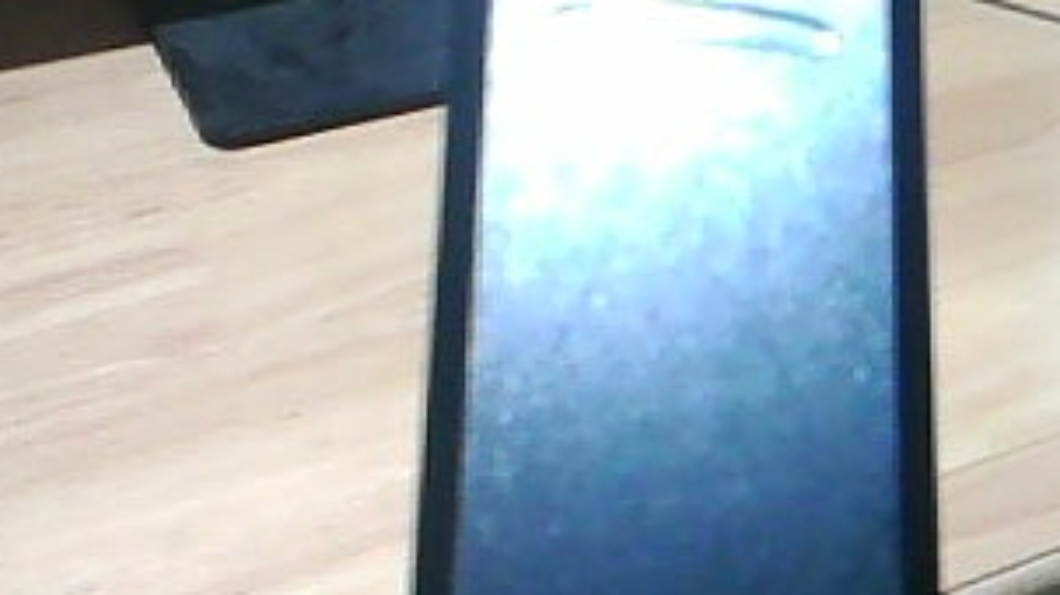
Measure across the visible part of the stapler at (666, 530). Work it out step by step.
Actual size ≈ 3.0 cm
Edge pixels: (421, 530), (932, 530)
Apparent size = 932 − 421 = 511 px
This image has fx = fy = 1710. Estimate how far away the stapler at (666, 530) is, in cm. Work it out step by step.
Distance = focal length × actual size / apparent size = 1710 × 3.0 / 511 = 10.0 cm
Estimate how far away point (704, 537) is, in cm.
10.1
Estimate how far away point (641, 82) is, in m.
0.11
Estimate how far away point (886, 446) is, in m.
0.10
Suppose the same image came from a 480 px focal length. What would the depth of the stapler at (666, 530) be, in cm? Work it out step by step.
Distance = focal length × actual size / apparent size = 480 × 3.0 / 511 = 2.8 cm
